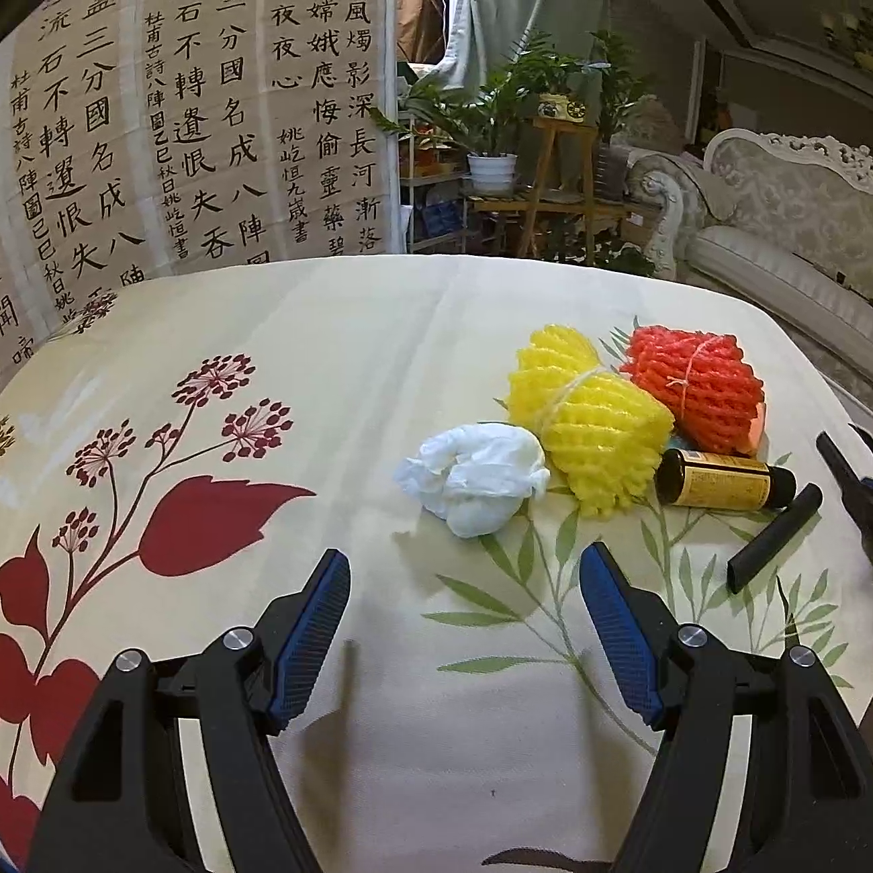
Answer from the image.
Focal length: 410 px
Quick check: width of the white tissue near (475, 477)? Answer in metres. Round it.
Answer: 0.04 metres, roughly.
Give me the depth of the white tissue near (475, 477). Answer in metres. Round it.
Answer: Around 0.13 metres.
